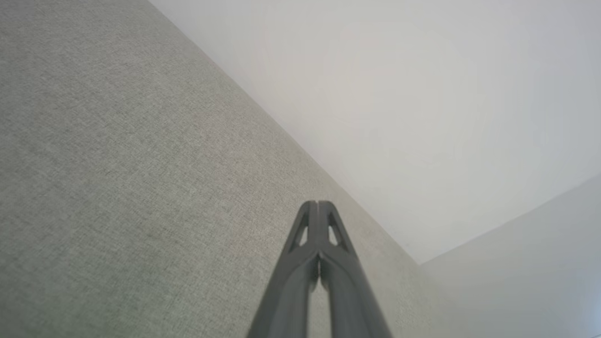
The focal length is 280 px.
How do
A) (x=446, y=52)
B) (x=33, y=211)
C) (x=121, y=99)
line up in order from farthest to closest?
(x=446, y=52) → (x=121, y=99) → (x=33, y=211)

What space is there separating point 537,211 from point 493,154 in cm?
25.4

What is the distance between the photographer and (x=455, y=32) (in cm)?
49.4

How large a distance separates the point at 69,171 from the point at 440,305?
59.6cm

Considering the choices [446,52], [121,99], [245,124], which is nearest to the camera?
[121,99]

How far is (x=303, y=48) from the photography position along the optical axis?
54.3cm

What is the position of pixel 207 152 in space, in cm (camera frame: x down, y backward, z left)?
(-1.7, -28.1, 9.1)

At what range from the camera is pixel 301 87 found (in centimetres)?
58.4

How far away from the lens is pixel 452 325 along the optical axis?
19.75 inches

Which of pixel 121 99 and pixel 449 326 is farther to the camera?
pixel 449 326

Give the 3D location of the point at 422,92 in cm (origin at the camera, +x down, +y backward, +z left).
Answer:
(-16.2, -56.4, -26.0)

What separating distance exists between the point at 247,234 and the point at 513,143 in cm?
65.7

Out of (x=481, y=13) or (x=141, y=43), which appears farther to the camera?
(x=481, y=13)

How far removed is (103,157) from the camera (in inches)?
8.04

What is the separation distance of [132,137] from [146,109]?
4.1 cm

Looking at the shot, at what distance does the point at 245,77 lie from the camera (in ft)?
1.91

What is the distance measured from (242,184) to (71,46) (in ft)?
0.62

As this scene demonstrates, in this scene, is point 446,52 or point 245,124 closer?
point 245,124

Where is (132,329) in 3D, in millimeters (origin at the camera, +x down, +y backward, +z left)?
(89, -161, 93)

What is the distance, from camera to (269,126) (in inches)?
16.96

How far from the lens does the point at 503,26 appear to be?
47.5cm

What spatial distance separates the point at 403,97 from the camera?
573 millimetres

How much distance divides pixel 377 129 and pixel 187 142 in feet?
1.48
